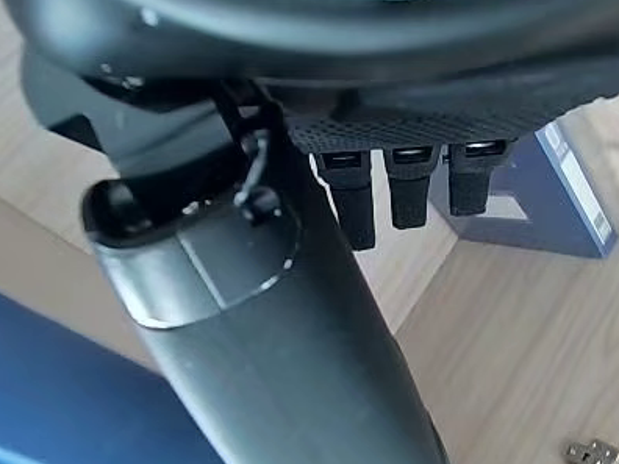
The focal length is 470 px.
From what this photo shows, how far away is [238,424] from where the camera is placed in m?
0.077

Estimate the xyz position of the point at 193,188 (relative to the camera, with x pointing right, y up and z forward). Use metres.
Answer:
(-0.017, 0.006, 0.068)

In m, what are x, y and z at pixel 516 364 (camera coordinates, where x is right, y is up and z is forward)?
(0.224, -0.144, 0.484)

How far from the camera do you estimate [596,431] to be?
39.3 cm

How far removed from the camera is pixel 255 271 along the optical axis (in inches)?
2.63

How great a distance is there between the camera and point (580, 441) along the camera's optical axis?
396 mm

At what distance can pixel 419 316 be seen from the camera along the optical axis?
0.597 meters

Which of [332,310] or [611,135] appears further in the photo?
[611,135]

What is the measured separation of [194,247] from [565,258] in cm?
55.4

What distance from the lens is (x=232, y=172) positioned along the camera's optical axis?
6.7cm

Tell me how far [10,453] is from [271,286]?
0.372 feet

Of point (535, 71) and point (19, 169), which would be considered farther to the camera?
point (19, 169)

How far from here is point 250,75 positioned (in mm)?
61

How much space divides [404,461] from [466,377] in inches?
18.89

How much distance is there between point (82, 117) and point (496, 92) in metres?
0.059

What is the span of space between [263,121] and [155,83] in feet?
0.047

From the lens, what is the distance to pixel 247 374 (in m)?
0.072

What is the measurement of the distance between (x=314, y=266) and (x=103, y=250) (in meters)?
0.030

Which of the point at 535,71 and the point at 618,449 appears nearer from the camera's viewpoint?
the point at 535,71

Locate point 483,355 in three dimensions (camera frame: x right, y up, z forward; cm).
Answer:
(19.8, -14.2, 51.4)

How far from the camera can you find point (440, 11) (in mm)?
53
